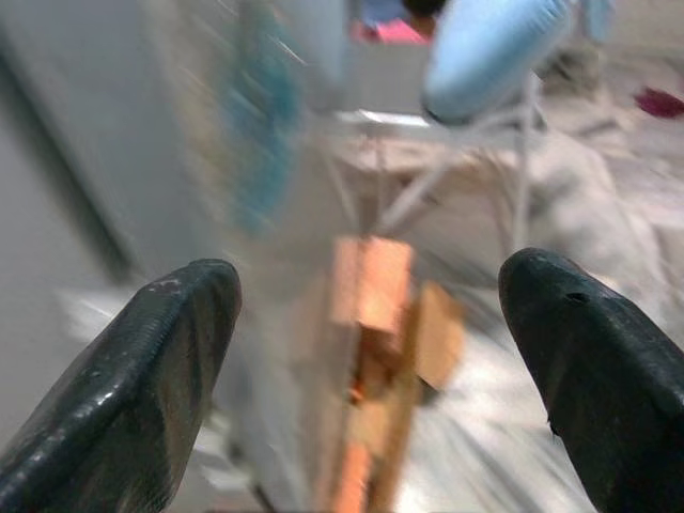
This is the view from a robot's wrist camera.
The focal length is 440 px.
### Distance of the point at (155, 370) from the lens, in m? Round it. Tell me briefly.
The camera is 0.06 m from the point at (155, 370).

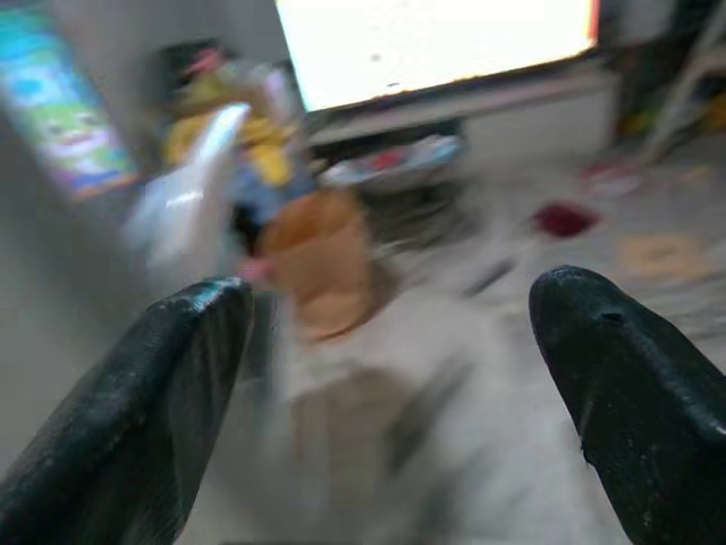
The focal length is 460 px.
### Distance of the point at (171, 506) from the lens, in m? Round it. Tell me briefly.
The camera is 0.07 m from the point at (171, 506).

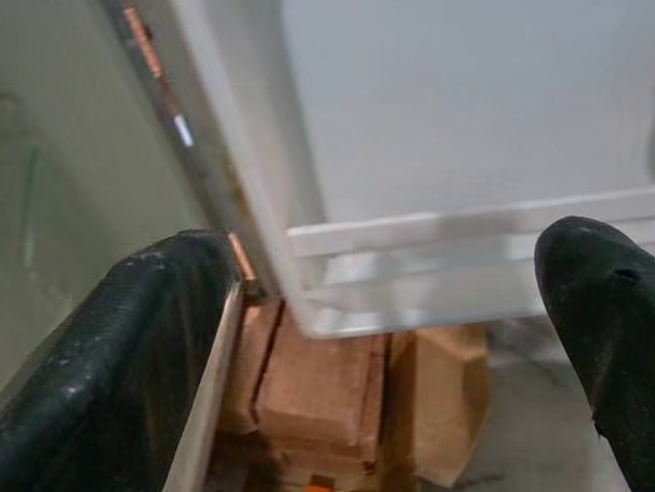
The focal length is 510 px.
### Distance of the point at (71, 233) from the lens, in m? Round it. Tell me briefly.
The camera is 0.40 m from the point at (71, 233).

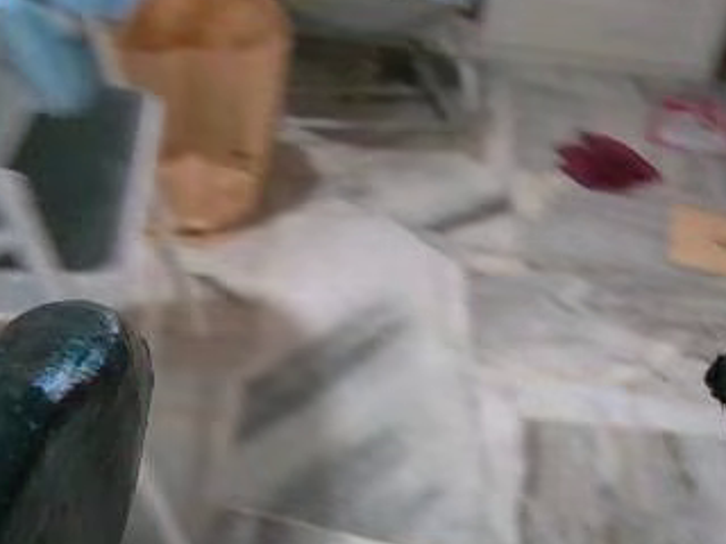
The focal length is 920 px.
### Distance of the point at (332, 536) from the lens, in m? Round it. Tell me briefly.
The camera is 1.06 m from the point at (332, 536).

